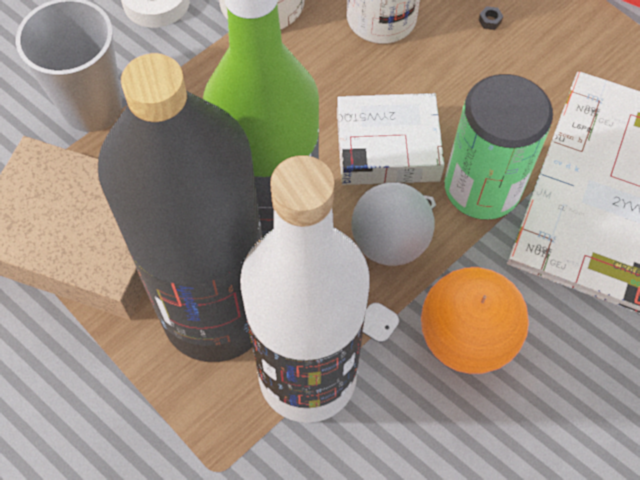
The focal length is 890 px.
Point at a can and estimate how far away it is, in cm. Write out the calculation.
Location: (497, 145)
Opposite edges: (457, 131), (535, 162)
Span in the image = √((535 − 457)² + (162 − 131)²) = 84 px
Real span ≈ 6.4 cm
Depth = focal length × real span / span in the image = 890 × 6.4 / 84 = 67.8 cm
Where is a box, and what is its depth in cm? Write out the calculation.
Location: (389, 139)
Opposite edges: (339, 141), (440, 137)
Span in the image = √((440 − 339)² + (141 − 137)²) = 101 px
Real span ≈ 8.6 cm
Depth = focal length × real span / span in the image = 890 × 8.6 / 101 = 75.8 cm
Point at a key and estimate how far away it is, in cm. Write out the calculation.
Location: (379, 322)
Opposite edges: (370, 336), (387, 309)
Span in the image = √((387 − 370)² + (336 − 309)²) = 32 px
Real span ≈ 2.6 cm
Depth = focal length × real span / span in the image = 890 × 2.6 / 32 = 72.3 cm
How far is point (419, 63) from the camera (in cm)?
82.7
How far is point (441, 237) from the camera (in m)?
0.75
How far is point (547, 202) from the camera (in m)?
0.75
